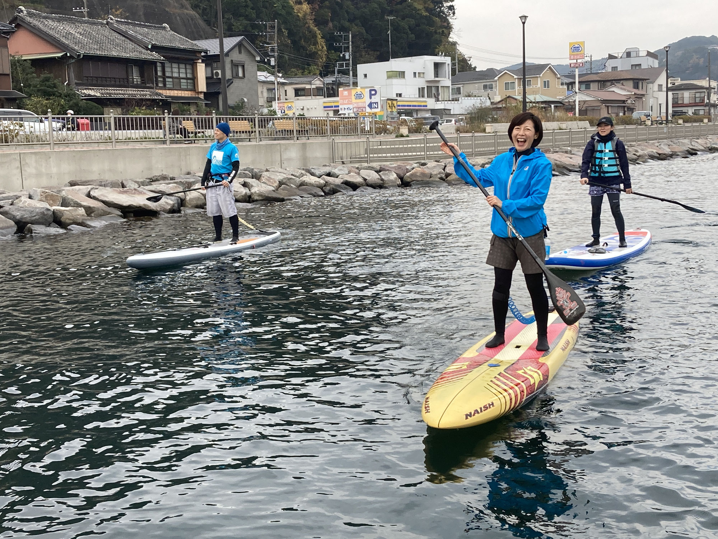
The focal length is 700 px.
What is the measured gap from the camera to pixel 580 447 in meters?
4.90

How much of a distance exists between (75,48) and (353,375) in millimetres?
45420

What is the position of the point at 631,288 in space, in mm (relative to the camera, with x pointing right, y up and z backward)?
(3684, -255, -9469)

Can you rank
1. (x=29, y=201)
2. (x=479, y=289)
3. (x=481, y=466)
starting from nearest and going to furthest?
(x=481, y=466), (x=479, y=289), (x=29, y=201)

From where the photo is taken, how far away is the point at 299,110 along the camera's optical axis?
64.5 meters

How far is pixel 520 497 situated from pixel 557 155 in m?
33.2

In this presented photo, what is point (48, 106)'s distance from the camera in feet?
124

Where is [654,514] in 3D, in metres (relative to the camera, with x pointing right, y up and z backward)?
(1.73, -1.43, -4.09)

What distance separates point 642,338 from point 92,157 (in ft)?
59.7

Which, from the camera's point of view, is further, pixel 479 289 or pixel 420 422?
pixel 479 289

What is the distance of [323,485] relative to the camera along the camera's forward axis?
4520mm

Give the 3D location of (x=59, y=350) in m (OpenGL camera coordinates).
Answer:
(-3.24, -0.88, -7.58)

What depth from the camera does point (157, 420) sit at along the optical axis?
18.5ft

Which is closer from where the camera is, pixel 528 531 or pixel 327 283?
pixel 528 531

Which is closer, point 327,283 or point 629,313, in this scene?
point 629,313

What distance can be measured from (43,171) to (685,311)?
58.6ft

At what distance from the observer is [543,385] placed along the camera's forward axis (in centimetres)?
575

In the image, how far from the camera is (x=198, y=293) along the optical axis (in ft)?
33.3

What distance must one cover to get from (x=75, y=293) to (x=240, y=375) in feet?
15.9

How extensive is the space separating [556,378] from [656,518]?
221cm

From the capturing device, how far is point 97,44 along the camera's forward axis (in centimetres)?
4781

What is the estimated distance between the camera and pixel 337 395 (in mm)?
6039

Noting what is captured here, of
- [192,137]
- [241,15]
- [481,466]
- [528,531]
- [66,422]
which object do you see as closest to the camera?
[528,531]
